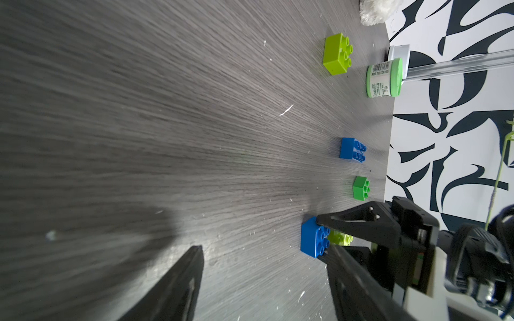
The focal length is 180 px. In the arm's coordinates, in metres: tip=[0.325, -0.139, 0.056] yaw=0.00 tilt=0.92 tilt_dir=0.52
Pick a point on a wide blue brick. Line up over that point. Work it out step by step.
Wide blue brick: pixel (352, 149)
Spot straight below the gripper: (217, 231)
Gap right in the picture ≈ 0.227 m
Gap up in the picture ≈ 0.045 m
Picture right, in the arm's axes = (cos(yaw), sin(yaw)) = (cos(0.00), sin(0.00)) = (1.000, 0.000)
Picture up, in the arm's axes = (-sin(yaw), cos(yaw)) = (0.000, 1.000)
Move = gap right × picture right + gap up × picture up = 0.227 × (1.000, 0.000) + 0.045 × (0.000, 1.000) = (0.227, 0.045) m
New position = tip + move = (0.325, -0.139) + (0.227, 0.045) = (0.552, -0.094) m
Length of the move = √(0.227² + 0.045²) = 0.231 m
Lined up before moving (within 0.02 m)? 0.231 ≥ 0.02, so no
